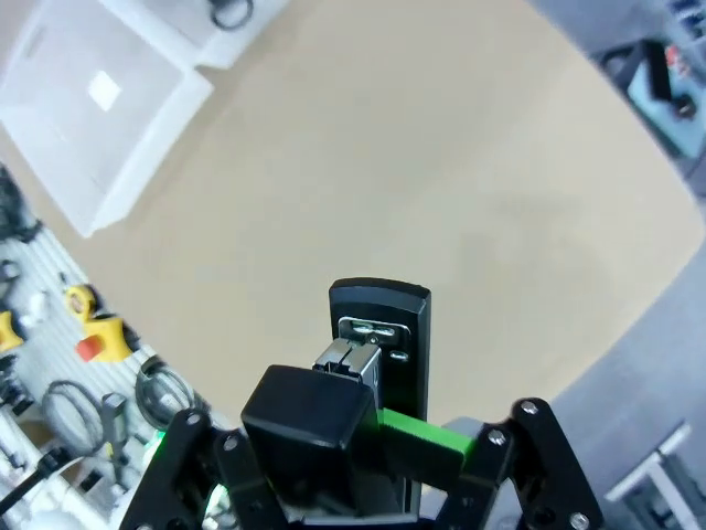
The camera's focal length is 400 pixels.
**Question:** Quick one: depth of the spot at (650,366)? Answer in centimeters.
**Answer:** 123.5 centimeters.

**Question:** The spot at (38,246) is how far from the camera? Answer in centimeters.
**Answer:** 63.0 centimeters.

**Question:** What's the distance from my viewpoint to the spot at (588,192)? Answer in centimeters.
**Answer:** 35.1 centimeters.

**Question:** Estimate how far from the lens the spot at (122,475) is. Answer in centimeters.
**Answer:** 72.3 centimeters.

